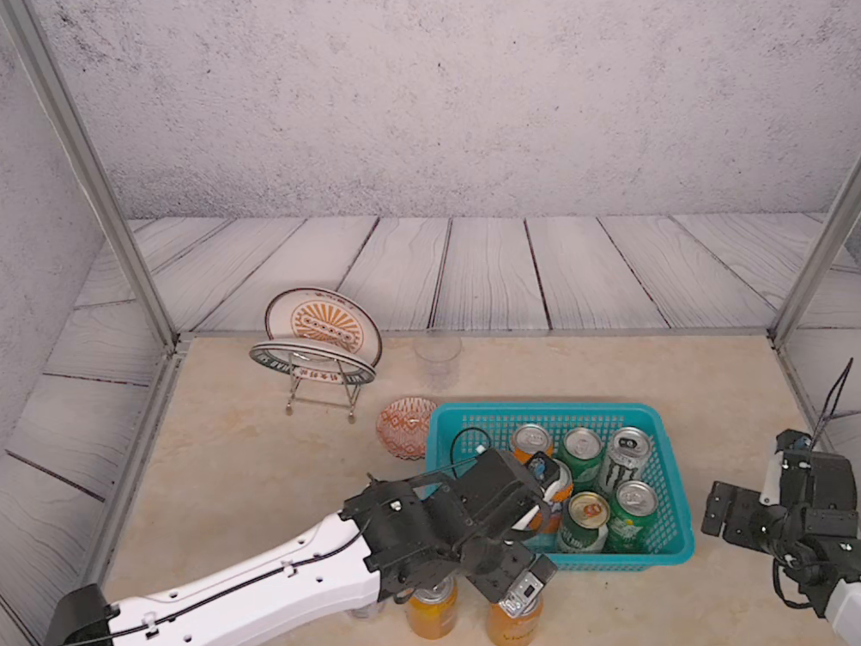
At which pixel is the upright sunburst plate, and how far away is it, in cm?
(313, 314), 105.5 cm
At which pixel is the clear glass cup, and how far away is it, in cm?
(440, 351), 109.1 cm
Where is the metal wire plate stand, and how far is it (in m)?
(338, 382), 1.087 m
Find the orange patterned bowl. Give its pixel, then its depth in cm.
(402, 423), 107.3 cm
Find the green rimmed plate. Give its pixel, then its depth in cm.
(300, 358), 102.6 cm
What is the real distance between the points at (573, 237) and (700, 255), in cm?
23.4
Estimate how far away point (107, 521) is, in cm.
104.0
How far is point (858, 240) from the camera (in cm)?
104.7
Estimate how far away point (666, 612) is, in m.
0.89
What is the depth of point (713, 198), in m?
1.05
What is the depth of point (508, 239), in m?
1.10
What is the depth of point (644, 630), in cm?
87.7
